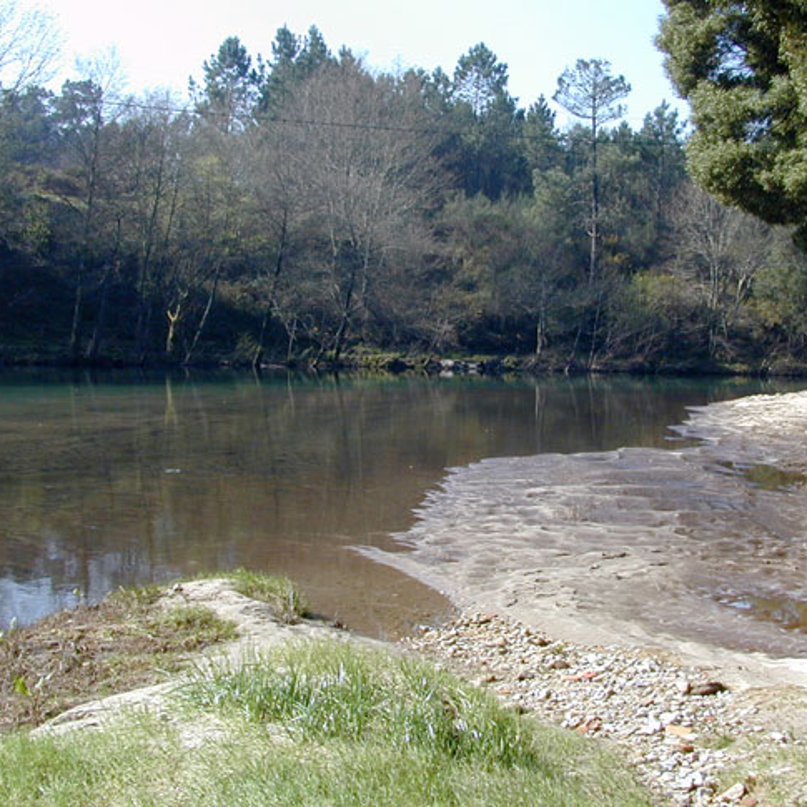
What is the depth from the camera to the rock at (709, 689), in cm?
627.0
